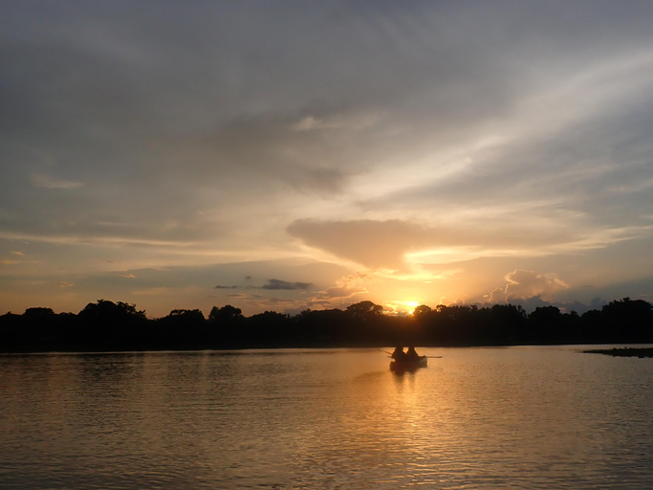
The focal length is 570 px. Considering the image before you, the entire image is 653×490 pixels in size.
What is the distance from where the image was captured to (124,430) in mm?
26684

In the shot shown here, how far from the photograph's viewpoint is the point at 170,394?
4117 centimetres

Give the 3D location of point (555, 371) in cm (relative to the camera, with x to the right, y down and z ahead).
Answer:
(2293, 1269, 5666)

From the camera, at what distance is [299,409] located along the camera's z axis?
106ft

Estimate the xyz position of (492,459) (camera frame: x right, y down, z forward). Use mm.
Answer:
(5567, 7190, 19029)

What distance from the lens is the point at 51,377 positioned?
188 feet

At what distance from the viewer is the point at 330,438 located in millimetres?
23311

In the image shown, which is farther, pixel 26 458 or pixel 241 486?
pixel 26 458

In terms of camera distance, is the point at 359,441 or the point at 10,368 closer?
the point at 359,441

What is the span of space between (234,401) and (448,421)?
14.9 metres

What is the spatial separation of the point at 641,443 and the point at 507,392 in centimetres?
1782

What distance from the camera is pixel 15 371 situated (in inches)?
2598

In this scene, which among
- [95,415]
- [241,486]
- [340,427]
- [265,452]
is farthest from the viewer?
[95,415]

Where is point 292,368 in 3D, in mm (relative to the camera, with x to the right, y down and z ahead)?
(-4004, 14512, 67119)

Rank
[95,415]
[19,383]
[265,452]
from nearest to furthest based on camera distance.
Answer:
1. [265,452]
2. [95,415]
3. [19,383]

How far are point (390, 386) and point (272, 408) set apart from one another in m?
16.0

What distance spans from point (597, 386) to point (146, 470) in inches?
1353

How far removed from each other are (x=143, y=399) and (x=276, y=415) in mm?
13168

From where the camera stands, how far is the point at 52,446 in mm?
23164

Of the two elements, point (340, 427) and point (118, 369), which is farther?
point (118, 369)

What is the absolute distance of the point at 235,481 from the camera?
55.7 ft

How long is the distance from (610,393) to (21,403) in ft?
124

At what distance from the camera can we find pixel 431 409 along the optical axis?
31914 mm
